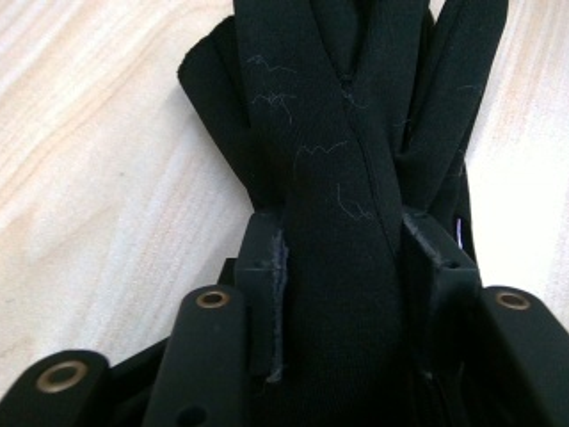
How do the surface at (269, 278) and the surface at (139, 120) compare, which is closer to the camera?
Answer:
surface at (269, 278)
Estimate depth: the surface at (2, 79). Answer in m. Just the number.
Answer:
0.135
For this image, is the camera closer to the surface at (459, 319) or not, when compared with the surface at (34, 112)?
Answer:
yes
depth of the surface at (496, 105)
Answer in m. Just the number.
Answer:
0.135
Estimate depth: the surface at (233, 29). Answer in m. Just the number.
Answer:
0.106
Distance between the surface at (2, 79) and the surface at (269, 278) please
Answer in m. Just the number.
Answer:
0.126
